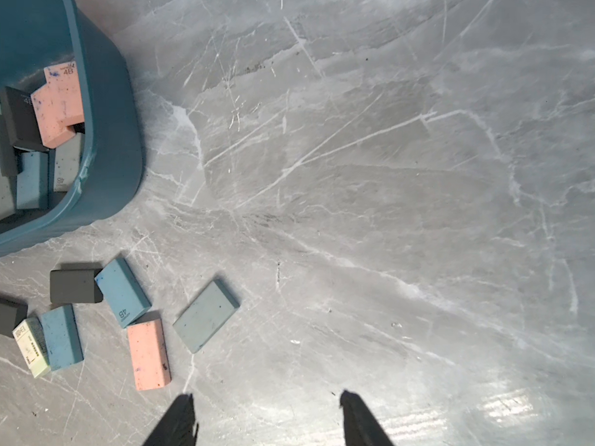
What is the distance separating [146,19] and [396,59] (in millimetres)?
197

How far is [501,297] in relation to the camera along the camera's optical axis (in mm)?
195

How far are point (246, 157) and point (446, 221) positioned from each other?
135mm

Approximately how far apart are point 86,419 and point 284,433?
164 mm

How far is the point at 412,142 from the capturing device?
0.686 ft

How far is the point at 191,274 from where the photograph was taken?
233 millimetres

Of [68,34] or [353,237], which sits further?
[68,34]

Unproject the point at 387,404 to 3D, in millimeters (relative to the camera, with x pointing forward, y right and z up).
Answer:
(202, 53, -103)

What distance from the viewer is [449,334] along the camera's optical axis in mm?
198

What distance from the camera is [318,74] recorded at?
0.733 feet

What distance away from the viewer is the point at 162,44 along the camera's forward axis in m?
0.25

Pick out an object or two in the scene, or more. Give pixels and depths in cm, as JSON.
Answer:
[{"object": "loose erasers", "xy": [122, 297], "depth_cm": 23.2}]

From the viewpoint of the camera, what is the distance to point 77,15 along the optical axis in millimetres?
190

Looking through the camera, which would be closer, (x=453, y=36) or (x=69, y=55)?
(x=453, y=36)

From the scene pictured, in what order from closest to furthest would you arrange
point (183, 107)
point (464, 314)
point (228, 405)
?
point (464, 314), point (228, 405), point (183, 107)

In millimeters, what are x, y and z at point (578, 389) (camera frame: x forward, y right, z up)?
(185, 147, -82)

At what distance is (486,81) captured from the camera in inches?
8.01

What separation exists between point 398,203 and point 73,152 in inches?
9.69
